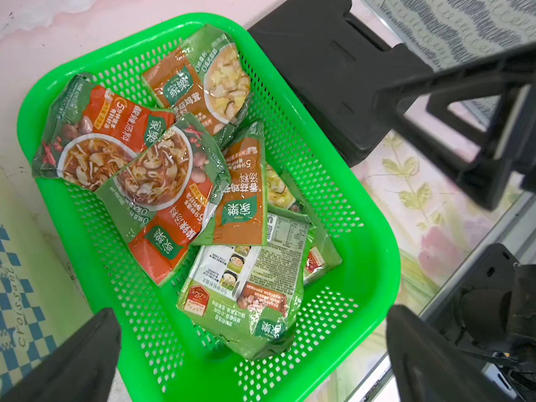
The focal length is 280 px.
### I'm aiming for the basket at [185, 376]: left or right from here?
left

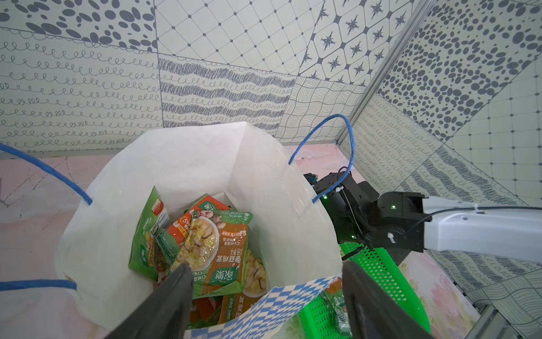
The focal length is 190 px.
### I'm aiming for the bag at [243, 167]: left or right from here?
left

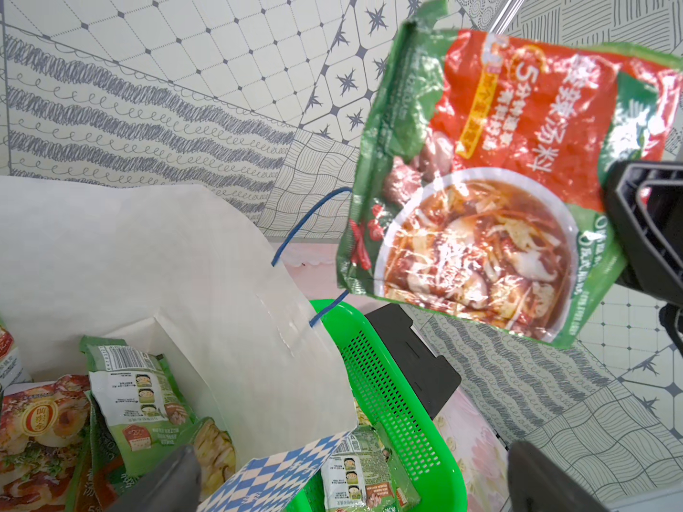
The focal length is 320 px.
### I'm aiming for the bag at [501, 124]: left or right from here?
right

